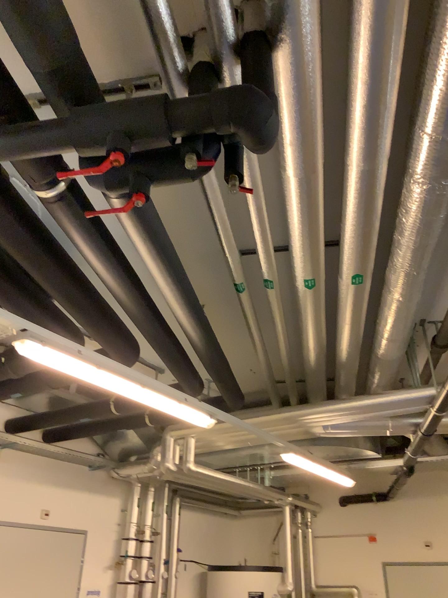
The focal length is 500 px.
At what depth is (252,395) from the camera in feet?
14.2

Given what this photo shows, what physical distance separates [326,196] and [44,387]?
8.06 ft

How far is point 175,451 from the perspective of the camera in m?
4.87

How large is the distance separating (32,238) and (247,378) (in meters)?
2.59

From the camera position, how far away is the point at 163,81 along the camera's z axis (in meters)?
1.91

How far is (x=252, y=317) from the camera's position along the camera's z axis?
143 inches

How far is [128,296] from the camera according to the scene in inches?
96.4

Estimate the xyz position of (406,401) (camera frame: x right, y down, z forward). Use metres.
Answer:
(1.46, 0.87, 3.96)

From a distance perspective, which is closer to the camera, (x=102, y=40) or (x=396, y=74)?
(x=396, y=74)

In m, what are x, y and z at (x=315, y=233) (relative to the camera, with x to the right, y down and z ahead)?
(0.47, -0.30, 2.54)

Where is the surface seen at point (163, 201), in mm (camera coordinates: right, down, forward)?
(-312, -481, 2604)

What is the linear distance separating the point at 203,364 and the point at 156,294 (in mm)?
887

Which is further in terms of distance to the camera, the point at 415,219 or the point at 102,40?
the point at 415,219

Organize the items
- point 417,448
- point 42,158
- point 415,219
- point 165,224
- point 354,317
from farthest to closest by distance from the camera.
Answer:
point 417,448 > point 354,317 > point 165,224 > point 415,219 > point 42,158

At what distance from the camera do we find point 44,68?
134 cm

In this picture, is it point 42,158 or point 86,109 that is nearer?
point 86,109

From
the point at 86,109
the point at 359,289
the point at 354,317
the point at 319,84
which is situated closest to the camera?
the point at 86,109

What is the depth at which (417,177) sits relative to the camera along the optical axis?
2.12 m

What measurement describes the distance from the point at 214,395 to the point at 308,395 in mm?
1397

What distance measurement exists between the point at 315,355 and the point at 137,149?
106 inches

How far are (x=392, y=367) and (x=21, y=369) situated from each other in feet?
9.01

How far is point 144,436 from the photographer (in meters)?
4.76

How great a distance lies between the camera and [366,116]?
6.15 ft
